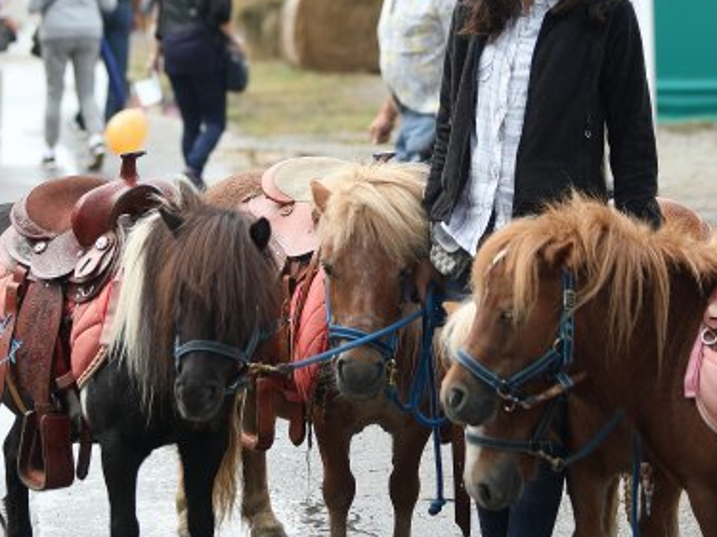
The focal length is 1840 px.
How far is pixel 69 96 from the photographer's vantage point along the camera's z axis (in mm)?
20312

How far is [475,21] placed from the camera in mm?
5126

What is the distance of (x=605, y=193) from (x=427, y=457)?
2526 mm

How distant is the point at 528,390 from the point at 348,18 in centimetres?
1678

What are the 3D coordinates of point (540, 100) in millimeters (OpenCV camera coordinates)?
(495, -459, 5004)

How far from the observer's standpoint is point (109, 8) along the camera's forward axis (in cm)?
1436

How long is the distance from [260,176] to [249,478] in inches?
41.7

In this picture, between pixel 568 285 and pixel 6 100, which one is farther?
pixel 6 100

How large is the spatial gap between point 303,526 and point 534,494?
161 cm

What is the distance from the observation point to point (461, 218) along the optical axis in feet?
17.0

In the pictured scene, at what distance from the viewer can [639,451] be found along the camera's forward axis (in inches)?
200

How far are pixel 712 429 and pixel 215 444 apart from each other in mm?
1459

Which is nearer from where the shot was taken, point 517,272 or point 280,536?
point 517,272

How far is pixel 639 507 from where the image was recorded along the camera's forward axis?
204 inches

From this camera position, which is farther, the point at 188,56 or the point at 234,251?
the point at 188,56

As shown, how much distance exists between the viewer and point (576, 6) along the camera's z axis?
4.97 m

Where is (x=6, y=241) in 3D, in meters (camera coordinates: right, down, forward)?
(-1.10, -0.08, 5.78)

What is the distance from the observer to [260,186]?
6.38 metres

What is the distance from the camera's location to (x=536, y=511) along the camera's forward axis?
5004 millimetres

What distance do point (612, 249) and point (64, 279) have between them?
5.79 feet

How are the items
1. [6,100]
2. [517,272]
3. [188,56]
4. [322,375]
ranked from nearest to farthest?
[517,272] < [322,375] < [188,56] < [6,100]

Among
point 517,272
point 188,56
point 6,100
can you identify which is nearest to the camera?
point 517,272

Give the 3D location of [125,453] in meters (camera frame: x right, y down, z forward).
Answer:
(-0.65, 0.52, 5.21)
